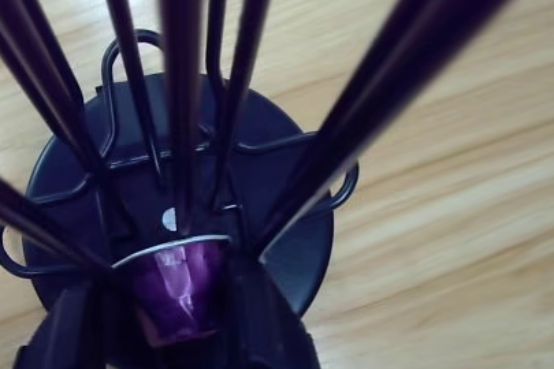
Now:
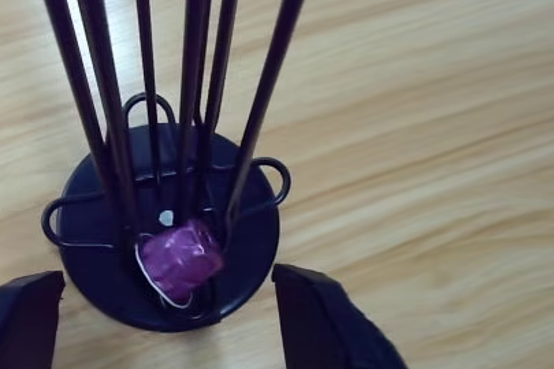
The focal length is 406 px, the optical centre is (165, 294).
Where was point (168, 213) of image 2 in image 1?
[172, 214]
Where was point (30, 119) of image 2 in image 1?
out of view
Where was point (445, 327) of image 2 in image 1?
out of view
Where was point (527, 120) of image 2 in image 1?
out of view
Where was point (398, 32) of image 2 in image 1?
out of view
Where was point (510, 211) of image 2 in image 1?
out of view
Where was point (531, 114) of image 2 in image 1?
out of view
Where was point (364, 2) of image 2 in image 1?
out of view
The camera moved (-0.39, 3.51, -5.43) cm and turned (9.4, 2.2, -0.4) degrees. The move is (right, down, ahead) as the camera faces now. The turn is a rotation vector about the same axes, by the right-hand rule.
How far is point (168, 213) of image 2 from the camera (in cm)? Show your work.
In image 1: (172, 214)
Lens distortion: small
Without the rotation = (172, 214) rotated by (-9.4, -2.2, 0.4) degrees = (157, 282)
Disparity in y = 282 - 213 = 69 px
Pixels from centre = 282 - 294 = -12 px
Depth = (focal length × move down - pixels from centre × move ahead) / disparity = (406 × 3.51 - (-12) × (-5.43)) / 69 = (1425.06 - 65.16) / 69 = 1359.9 / 69 = 19.7 cm
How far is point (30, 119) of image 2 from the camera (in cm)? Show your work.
In image 1: out of view, so can't triangulate
Depth ≈ 22.5 cm
